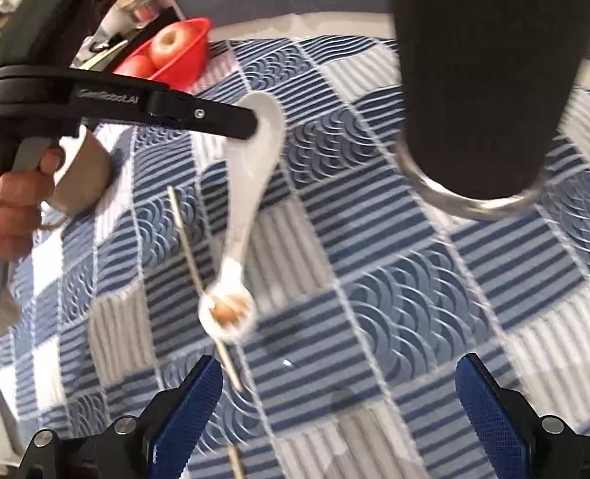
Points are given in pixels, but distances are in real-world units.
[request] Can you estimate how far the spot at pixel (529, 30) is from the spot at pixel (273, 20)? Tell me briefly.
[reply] Looks like 426 millimetres.
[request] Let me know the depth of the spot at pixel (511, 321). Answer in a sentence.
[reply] The depth is 149 millimetres.
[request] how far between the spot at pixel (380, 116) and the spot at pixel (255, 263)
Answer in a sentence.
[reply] It comes to 151 millimetres.
